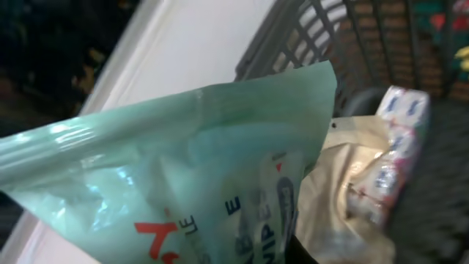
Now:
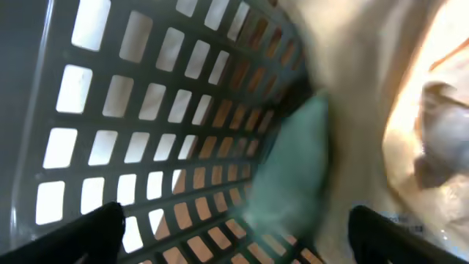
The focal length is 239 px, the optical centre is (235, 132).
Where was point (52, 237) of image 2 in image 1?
on the gripper
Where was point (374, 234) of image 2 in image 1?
on the gripper
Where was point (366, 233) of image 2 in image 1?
on the gripper
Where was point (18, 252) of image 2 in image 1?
on the gripper
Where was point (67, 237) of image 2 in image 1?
on the gripper
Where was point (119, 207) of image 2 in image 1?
on the gripper
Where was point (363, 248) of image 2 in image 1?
on the gripper
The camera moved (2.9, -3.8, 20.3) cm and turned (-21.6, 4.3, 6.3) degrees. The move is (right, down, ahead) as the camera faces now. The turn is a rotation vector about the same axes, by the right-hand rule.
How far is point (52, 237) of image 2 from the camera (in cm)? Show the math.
Match in image 1: it moves with the camera, so can't triangulate
Estimated depth ≈ 6.5 cm
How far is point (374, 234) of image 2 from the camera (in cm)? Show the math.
Match in image 1: it moves with the camera, so can't triangulate
Estimated depth ≈ 7.6 cm
